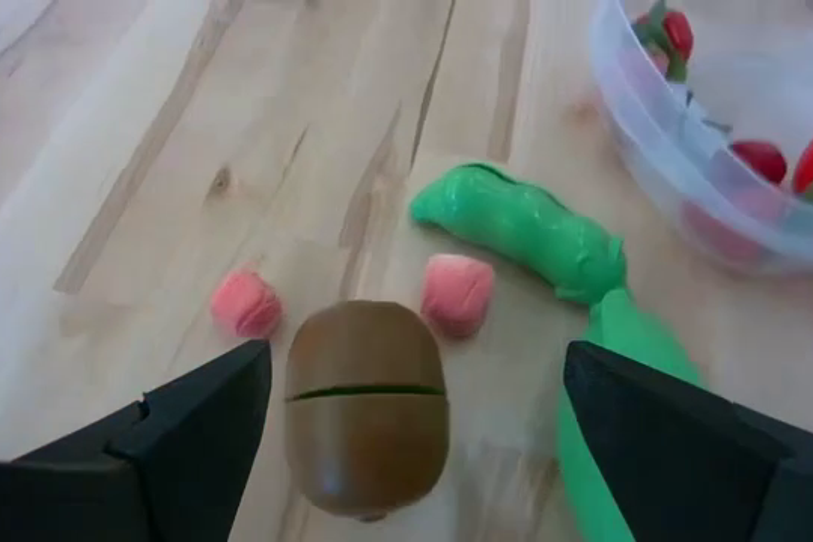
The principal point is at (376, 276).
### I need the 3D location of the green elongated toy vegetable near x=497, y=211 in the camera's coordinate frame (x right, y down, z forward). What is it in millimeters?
[52, -28, 210]

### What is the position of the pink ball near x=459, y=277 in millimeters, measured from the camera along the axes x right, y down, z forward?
[35, 1, 204]

